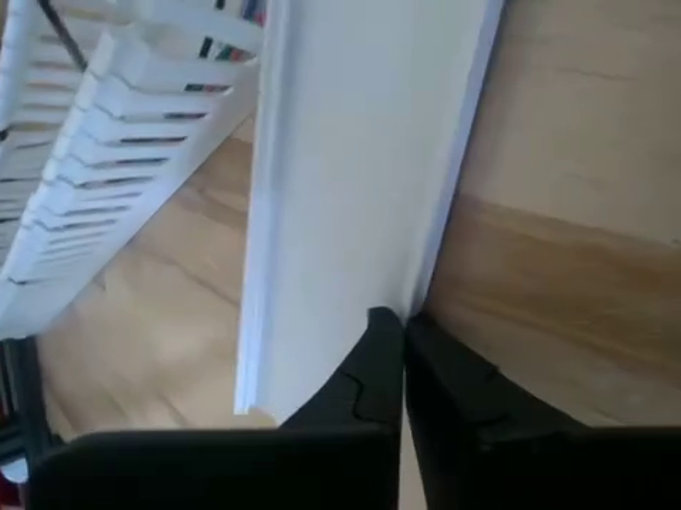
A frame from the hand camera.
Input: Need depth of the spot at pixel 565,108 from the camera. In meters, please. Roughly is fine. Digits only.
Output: 0.08
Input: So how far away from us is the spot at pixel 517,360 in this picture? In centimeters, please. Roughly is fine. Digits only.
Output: 9
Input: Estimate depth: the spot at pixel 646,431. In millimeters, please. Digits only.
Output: 34
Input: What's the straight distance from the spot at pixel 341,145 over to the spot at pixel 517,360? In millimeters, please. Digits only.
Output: 63
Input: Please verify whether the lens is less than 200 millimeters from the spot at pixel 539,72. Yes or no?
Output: Yes
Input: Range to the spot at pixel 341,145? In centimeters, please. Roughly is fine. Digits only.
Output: 11
